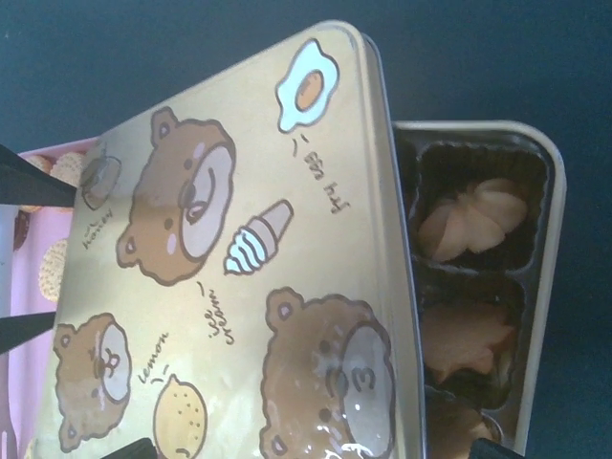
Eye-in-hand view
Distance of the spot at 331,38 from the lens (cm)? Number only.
14.9
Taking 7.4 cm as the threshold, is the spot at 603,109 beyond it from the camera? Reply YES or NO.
YES
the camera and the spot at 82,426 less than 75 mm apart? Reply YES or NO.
NO
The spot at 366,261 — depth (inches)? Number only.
4.8
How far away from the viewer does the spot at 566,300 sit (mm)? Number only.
160
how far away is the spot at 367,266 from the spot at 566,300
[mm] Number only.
92
